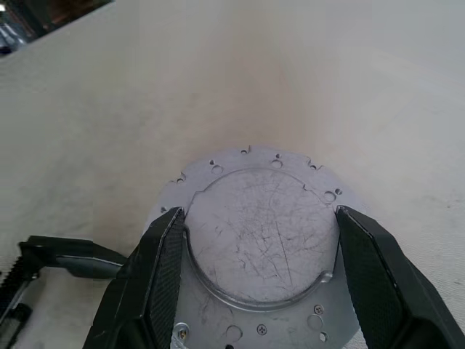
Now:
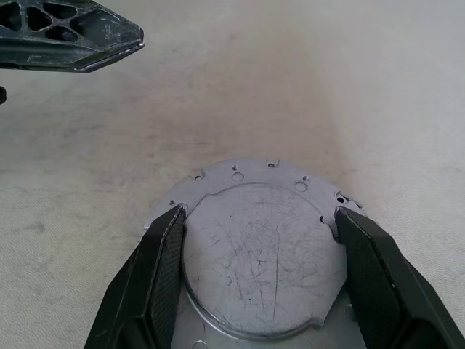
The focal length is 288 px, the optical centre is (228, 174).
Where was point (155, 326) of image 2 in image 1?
on the gripper
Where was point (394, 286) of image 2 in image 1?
on the gripper
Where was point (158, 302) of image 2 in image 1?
on the gripper
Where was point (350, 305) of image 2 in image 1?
on the gripper
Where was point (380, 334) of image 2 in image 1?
on the gripper
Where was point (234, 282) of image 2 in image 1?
moved
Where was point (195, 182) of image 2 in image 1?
moved
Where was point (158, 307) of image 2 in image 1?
on the gripper
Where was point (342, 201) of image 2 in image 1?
on the gripper
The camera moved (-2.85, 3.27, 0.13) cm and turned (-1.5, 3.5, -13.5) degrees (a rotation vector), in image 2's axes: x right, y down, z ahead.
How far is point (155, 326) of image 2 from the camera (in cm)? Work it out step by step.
Same point in image 1: it moves with the camera, so can't triangulate
Depth by eye ≈ 6.6 cm
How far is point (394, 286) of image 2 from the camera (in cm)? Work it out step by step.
Same point in image 1: it moves with the camera, so can't triangulate
Depth by eye ≈ 6.6 cm
